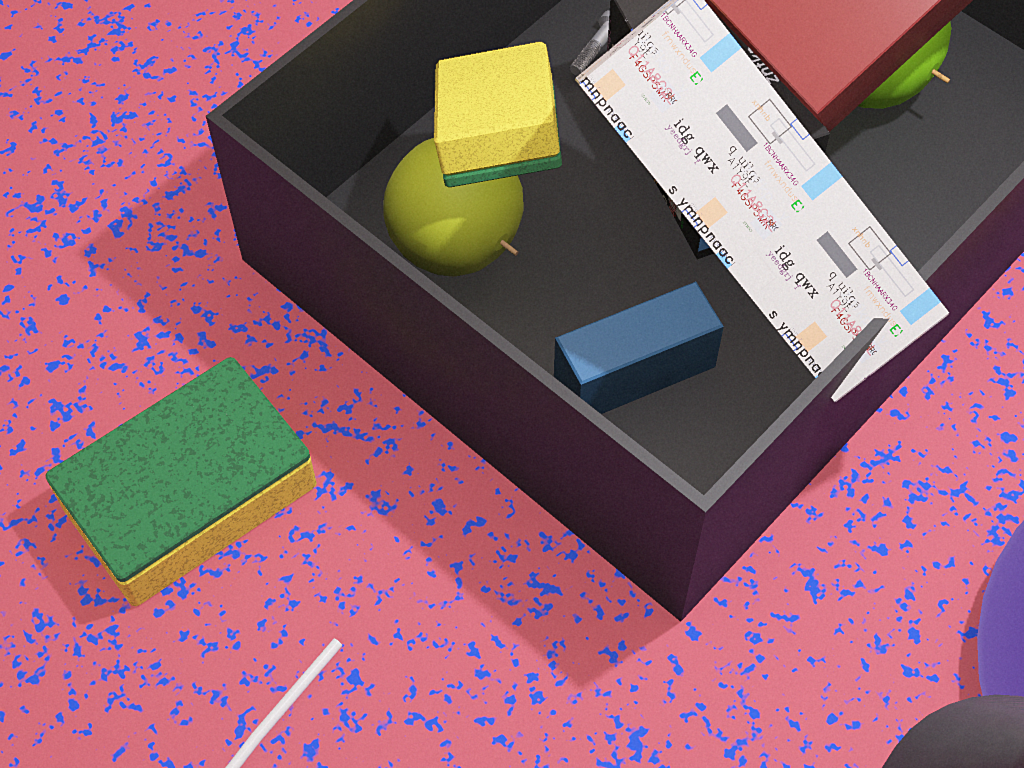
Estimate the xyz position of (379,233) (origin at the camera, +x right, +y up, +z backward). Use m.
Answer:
(-0.070, 0.080, -0.888)

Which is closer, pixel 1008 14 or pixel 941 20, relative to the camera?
pixel 941 20

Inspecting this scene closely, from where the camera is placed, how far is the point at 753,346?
853 millimetres

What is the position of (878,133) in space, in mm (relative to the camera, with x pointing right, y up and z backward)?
(201, 137, -920)

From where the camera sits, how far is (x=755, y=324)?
860mm

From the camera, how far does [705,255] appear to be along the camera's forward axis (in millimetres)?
878

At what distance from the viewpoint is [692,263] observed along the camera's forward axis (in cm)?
87.8

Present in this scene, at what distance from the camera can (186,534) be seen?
76.7 centimetres

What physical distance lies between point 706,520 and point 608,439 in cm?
5.2

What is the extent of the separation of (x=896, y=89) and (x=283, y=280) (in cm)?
33.7

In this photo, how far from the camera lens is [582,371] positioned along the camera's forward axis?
0.80m

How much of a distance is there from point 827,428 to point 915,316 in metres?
0.07

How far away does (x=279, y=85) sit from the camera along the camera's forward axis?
801mm

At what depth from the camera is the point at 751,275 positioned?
0.72 meters

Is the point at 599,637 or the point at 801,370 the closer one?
the point at 599,637

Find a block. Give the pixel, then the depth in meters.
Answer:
[640, 349], 0.805 meters

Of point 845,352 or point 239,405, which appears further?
point 239,405

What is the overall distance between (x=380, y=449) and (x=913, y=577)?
264 millimetres
